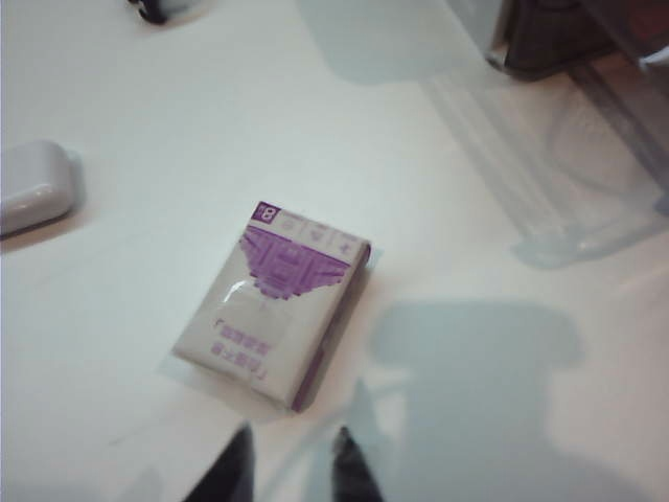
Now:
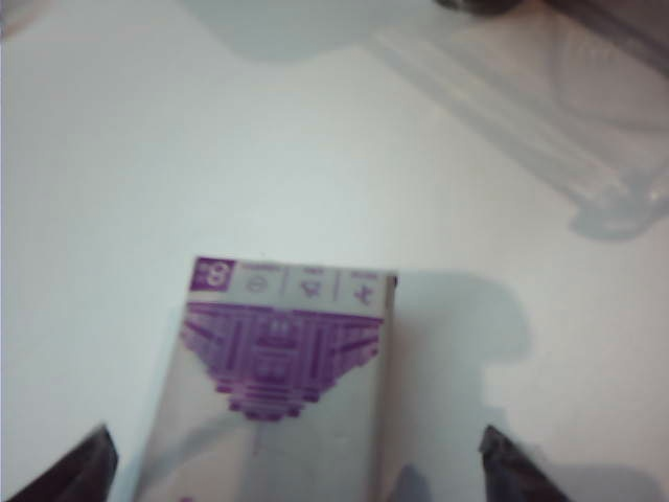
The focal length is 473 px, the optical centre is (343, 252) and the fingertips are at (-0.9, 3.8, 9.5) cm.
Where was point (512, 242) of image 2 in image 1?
[466, 249]
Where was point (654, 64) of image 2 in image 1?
[635, 148]
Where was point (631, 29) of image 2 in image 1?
[631, 117]
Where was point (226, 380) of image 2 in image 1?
[256, 270]
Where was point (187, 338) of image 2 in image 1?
[242, 243]
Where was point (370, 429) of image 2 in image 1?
[323, 319]
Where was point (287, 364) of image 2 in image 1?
[290, 272]
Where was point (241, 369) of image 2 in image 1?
[265, 267]
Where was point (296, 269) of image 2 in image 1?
[312, 223]
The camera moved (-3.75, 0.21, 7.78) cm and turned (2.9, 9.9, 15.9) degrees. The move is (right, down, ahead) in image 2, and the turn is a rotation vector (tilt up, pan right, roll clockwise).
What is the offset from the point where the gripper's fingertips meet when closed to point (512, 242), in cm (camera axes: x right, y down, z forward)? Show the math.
Match in image 1: (466, 249)
Lens distortion: small
Corrected for the turn = (466, 249) rotated by (-2.9, -9.9, -15.9) degrees = (381, 251)
Disparity in x = 381 - 512 = -131 px
Pixels from centre = 381 - 343 = 38 px
Depth = (focal length * move right - pixels from centre * move ahead) / disparity = (473 * (-3.75) - 38 * 7.78) / (-131) = (-1773.75 - 295.64) / (-131) = -2069.39 / (-131) = 15.8 cm
Right of the camera = (x - centre x) * depth / focal length = (512 - 343) * 15.8 / 473 = 5.6 cm
Down from the camera = (y - centre y) * depth / focal length = (242 - 252) * 15.8 / 473 = -0.3 cm
From the fingertips = (right, down, depth) - fingertips = (5.6, -0.3, 15.8) - (-0.9, 3.8, 9.5) = (6.5, -4.1, 6.3) cm
Between the fingers? no
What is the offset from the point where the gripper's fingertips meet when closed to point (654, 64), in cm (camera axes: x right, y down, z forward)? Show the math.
Match in image 1: (635, 148)
Lens distortion: small
Corrected for the turn = (635, 148) rotated by (-2.9, -9.9, -15.9) degrees = (498, 121)
Disparity in x = 498 - 654 = -156 px
Pixels from centre = 498 - 343 = 155 px
Depth = (focal length * move right - pixels from centre * move ahead) / disparity = (473 * (-3.75) - 155 * 7.78) / (-156) = (-1773.75 - 1205.9) / (-156) = -2979.65 / (-156) = 19.1 cm
Right of the camera = (x - centre x) * depth / focal length = (654 - 343) * 19.1 / 473 = 12.6 cm
Down from the camera = (y - centre y) * depth / focal length = (64 - 252) * 19.1 / 473 = -7.6 cm
From the fingertips = (right, down, depth) - fingertips = (12.6, -7.6, 19.1) - (-0.9, 3.8, 9.5) = (13.5, -11.4, 9.6) cm
Between the fingers? no
